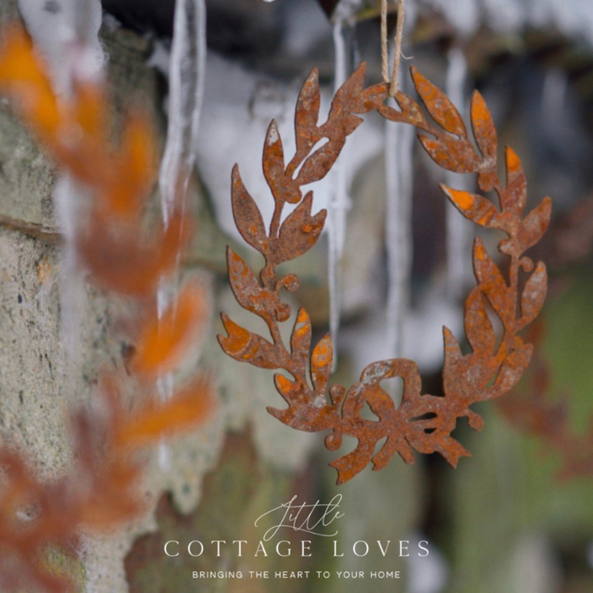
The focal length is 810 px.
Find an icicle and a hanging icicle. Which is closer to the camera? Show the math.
Icicle: at (338, 178), depth ≈ 23.9 cm
Hanging icicle: at (398, 229), depth ≈ 27.0 cm
Depths: 23.9 < 27.0
Answer: icicle
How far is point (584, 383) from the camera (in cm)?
32.8
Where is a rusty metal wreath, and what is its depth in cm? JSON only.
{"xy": [307, 229], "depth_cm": 18.4}
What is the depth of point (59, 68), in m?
0.189
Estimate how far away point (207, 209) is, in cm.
23.5
